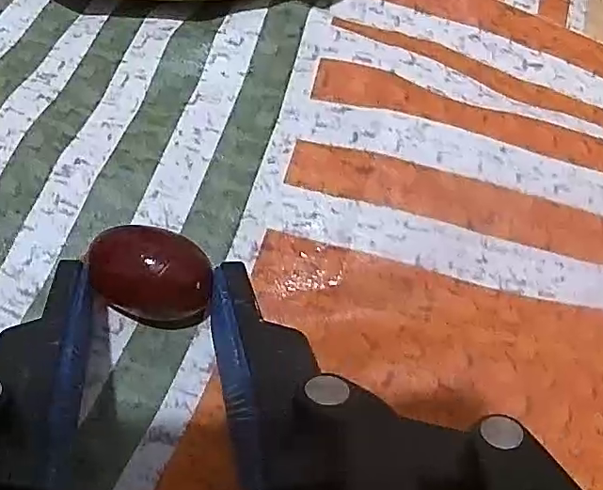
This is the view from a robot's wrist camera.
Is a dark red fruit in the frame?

Yep

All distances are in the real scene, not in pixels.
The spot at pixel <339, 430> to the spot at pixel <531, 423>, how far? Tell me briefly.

63 mm or so.

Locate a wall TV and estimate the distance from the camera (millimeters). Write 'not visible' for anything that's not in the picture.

not visible

